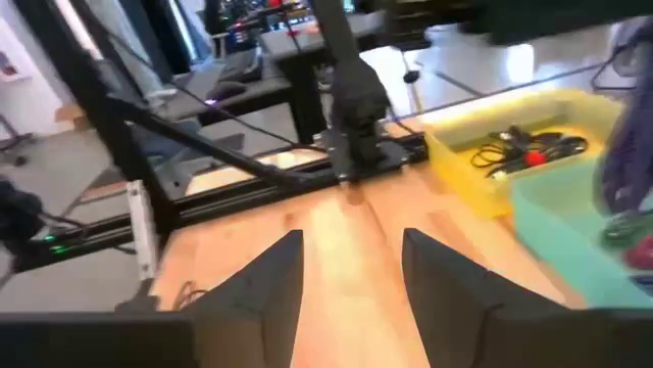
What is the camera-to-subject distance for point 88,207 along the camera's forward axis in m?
2.66

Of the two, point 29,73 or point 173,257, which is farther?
point 29,73

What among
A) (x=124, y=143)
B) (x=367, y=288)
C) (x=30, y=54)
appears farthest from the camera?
(x=30, y=54)

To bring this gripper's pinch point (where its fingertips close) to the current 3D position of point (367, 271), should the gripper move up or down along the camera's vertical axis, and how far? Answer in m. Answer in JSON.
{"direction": "down", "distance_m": 0.085}

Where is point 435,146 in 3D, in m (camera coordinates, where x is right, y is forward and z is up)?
(0.171, 0.506, 0.060)

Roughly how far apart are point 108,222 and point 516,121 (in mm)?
746

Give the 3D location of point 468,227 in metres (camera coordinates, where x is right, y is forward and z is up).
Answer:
(0.186, 0.421, -0.053)

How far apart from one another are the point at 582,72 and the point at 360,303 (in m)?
3.32

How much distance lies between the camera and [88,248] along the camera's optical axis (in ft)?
1.86

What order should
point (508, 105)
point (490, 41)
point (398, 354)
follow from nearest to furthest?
point (490, 41) < point (398, 354) < point (508, 105)

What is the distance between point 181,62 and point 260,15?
6.937 feet

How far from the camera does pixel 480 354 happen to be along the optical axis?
6.3 centimetres

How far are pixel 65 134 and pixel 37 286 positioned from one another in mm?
3810

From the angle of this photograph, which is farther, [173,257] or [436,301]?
[173,257]

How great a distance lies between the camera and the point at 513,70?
3094 mm

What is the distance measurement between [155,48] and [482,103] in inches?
202.16

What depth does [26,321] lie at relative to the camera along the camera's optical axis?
3.4 cm

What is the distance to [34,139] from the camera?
4806mm

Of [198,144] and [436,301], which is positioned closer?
[436,301]

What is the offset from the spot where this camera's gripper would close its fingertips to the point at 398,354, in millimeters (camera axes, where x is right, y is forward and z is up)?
(60, 198, -139)

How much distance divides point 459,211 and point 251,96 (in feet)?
2.30

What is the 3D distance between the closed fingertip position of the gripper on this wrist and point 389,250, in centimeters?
32.5

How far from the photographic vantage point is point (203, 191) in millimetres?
612

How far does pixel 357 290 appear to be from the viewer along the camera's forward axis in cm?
37.8

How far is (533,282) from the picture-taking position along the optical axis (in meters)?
0.34

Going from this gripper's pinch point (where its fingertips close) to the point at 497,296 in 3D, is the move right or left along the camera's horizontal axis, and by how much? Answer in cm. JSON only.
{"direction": "right", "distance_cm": 2.3}

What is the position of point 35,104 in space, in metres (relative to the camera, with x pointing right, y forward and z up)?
(-4.048, 4.592, 1.133)
